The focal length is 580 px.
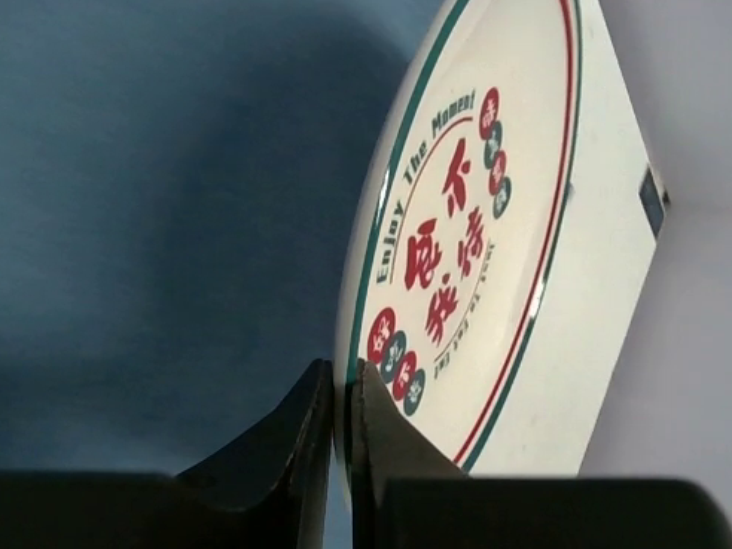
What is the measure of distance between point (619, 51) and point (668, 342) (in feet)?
1.09

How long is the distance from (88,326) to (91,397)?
2.5 cm

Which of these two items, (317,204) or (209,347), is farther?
(317,204)

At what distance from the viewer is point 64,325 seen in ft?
0.60

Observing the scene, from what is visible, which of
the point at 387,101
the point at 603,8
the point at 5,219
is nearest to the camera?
the point at 5,219

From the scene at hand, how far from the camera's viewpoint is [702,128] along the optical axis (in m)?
0.56

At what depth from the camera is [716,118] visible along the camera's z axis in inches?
21.21

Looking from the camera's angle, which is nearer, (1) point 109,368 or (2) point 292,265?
(1) point 109,368

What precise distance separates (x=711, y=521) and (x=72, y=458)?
206 mm

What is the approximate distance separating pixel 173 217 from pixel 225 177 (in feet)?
0.08

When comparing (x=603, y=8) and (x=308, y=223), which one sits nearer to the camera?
(x=308, y=223)

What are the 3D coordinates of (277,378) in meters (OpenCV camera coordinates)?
(-0.039, 0.046, 0.257)

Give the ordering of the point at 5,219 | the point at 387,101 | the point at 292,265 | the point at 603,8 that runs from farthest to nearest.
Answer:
the point at 603,8 → the point at 387,101 → the point at 292,265 → the point at 5,219

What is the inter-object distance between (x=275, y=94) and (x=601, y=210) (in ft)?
1.26

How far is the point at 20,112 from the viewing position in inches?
6.50

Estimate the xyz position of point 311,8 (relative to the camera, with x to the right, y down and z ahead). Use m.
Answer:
(-0.022, -0.105, 0.236)

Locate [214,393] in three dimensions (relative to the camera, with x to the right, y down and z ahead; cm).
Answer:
(-6.1, 4.8, 23.2)

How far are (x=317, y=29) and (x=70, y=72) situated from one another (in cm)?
10.2

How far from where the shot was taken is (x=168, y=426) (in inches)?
8.62

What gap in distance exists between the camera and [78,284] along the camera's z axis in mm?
185

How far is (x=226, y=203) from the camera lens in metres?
0.22

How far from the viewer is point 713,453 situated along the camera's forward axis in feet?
1.94

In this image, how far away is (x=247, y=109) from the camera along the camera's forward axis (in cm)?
22.1
